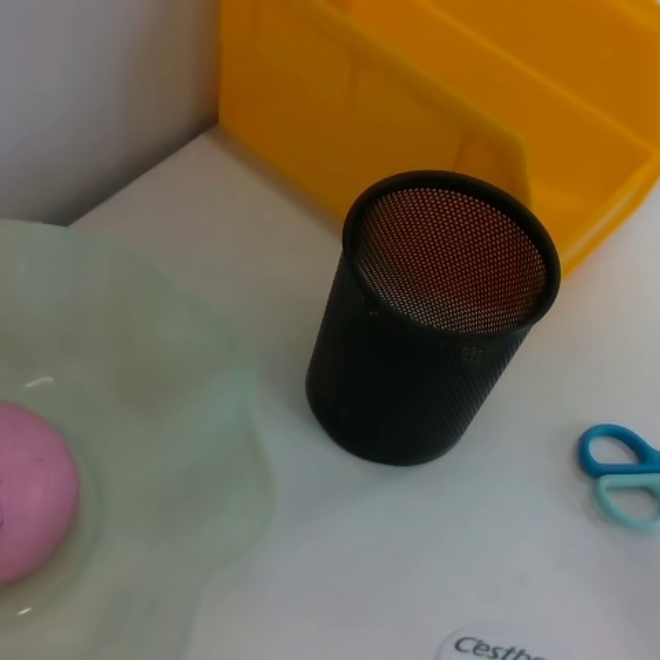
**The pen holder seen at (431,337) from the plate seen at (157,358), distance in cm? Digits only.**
12.2

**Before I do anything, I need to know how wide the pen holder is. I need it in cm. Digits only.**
7.9

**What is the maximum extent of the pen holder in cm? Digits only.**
12.7

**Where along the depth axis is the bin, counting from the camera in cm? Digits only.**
35.3

